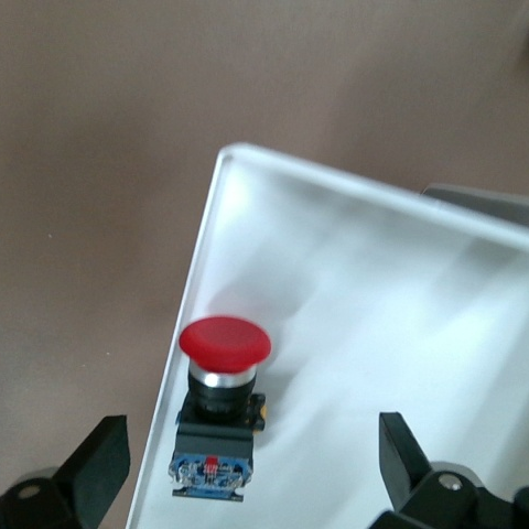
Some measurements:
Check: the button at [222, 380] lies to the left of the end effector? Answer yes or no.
Yes.
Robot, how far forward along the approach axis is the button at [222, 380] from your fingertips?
Roughly 2.5 cm.
